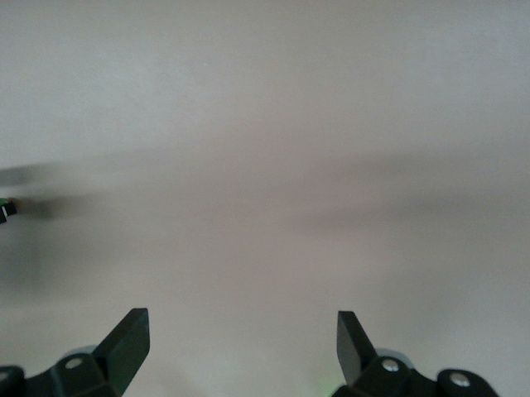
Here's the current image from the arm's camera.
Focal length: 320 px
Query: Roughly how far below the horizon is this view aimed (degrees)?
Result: 74°
